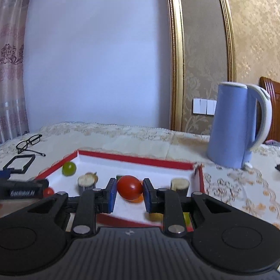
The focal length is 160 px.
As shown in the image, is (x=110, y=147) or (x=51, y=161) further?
(x=110, y=147)

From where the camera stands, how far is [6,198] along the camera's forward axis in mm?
142

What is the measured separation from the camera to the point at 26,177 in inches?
13.12

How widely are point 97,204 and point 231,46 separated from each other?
3.554 feet

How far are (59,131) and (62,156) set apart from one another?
0.313 meters

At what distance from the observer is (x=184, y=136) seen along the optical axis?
2.150 ft

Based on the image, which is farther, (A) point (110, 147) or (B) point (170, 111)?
(B) point (170, 111)

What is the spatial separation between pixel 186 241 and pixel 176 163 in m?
0.319

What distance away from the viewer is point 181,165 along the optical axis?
0.359m

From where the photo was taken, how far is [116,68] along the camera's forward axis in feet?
3.254

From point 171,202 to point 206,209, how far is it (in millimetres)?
20

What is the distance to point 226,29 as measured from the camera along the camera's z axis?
72.6 cm

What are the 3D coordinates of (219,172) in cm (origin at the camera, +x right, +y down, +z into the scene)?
(20.8, 8.2, 38.1)

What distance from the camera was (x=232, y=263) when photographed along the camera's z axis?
0.111ft

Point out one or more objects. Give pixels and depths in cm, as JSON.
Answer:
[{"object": "tray", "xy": [137, 160], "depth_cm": 38.4}, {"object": "blue kettle", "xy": [237, 127], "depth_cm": 37.0}]

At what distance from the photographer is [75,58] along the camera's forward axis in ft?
3.260

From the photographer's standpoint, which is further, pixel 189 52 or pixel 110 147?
pixel 189 52

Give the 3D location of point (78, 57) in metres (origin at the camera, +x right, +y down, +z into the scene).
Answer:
(-0.430, -0.595, 0.990)
